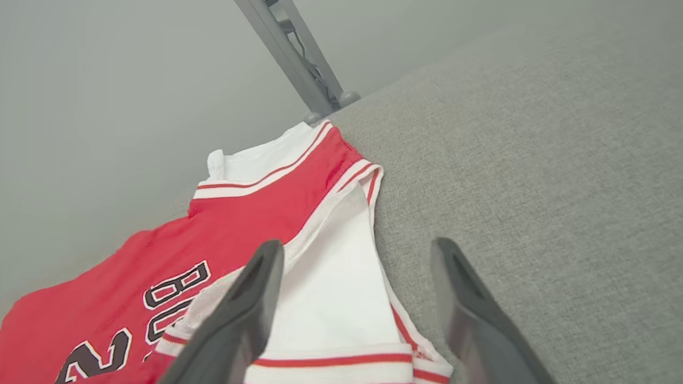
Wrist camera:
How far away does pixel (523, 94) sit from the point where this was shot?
It's roughly 240 millimetres from the lens.

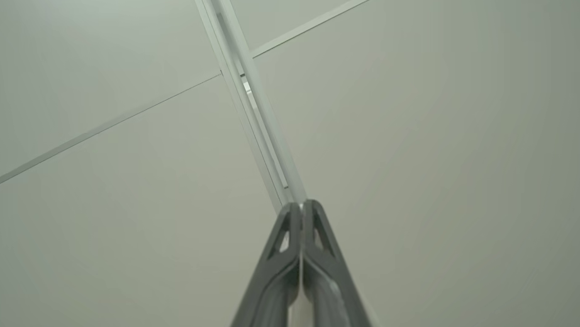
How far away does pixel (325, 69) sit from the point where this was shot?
It's roughly 608 millimetres from the lens.

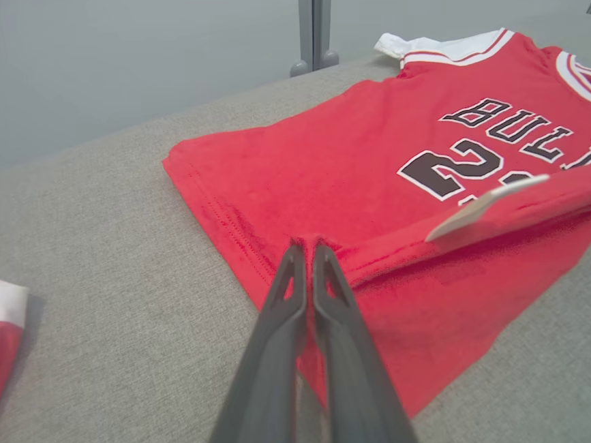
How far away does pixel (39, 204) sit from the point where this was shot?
It's roughly 260 millimetres from the lens.

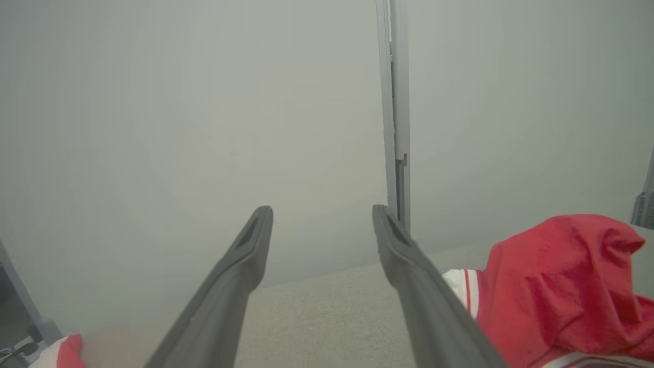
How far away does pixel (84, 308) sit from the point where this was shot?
It's roughly 565 millimetres from the lens.

